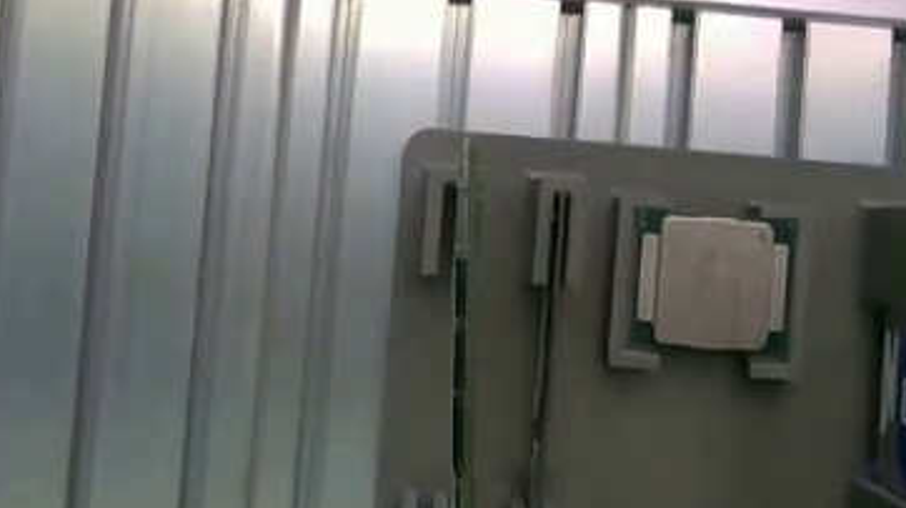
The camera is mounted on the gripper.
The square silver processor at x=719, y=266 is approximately 40 mm in width.
